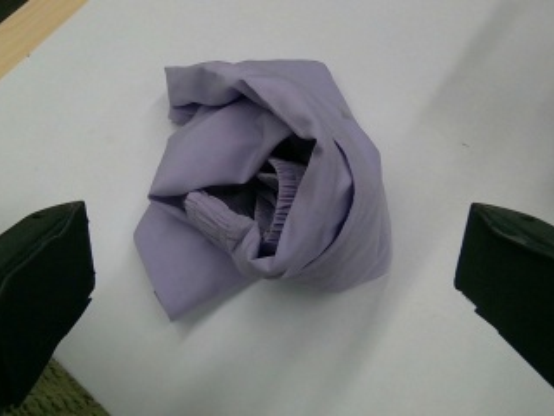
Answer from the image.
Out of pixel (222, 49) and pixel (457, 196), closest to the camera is pixel (457, 196).
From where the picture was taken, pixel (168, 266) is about 22.6cm away.
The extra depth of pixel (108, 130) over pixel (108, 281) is 5.2cm.
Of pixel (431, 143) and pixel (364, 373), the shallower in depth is pixel (364, 373).
